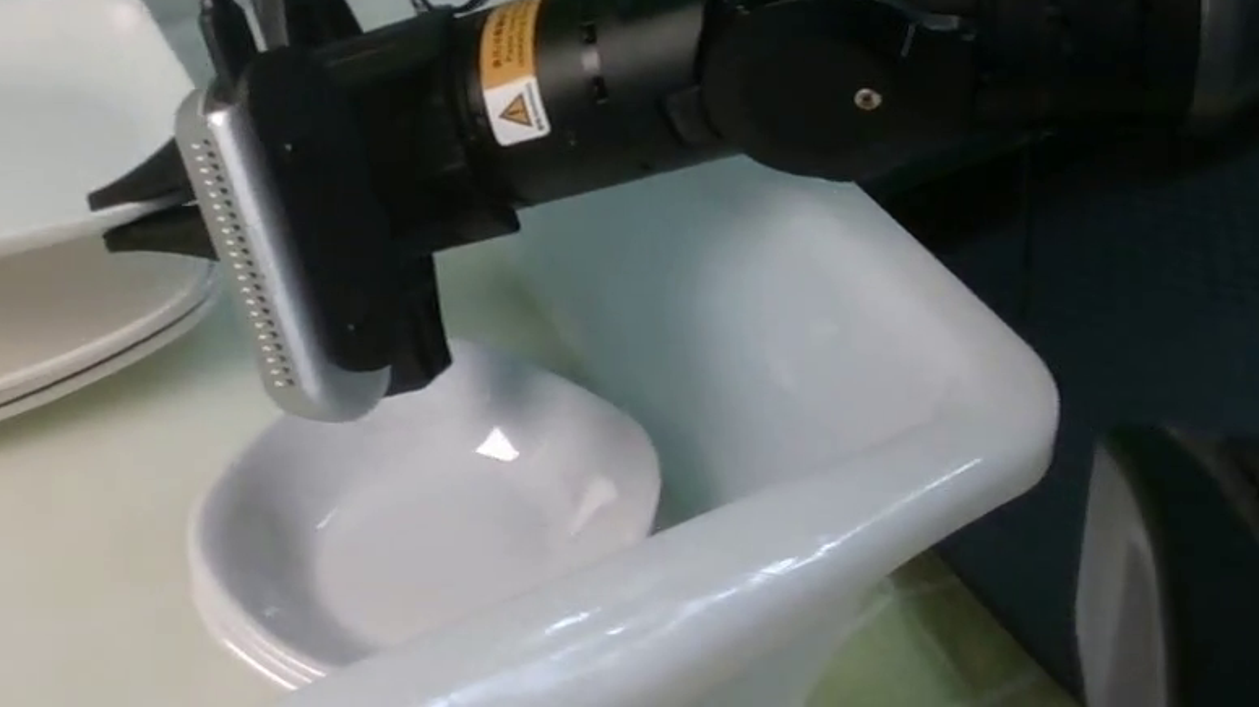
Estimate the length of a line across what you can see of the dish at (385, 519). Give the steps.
Actual size ~ 13.3 cm
Edges: (206, 588), (619, 412)
Size in pixels = sqrt((619 - 206)**2 + (588 - 412)**2) = 449 px
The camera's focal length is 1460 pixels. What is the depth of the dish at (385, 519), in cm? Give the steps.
Depth = focal length * actual size / size in pixels = 1460 * 13.3 / 449 = 43.2 cm
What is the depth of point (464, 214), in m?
0.385
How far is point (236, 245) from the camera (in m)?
0.335
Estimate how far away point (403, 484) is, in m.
0.474
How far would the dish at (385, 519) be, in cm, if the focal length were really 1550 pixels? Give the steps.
Depth = focal length * actual size / size in pixels = 1550 * 13.3 / 449 = 45.9 cm
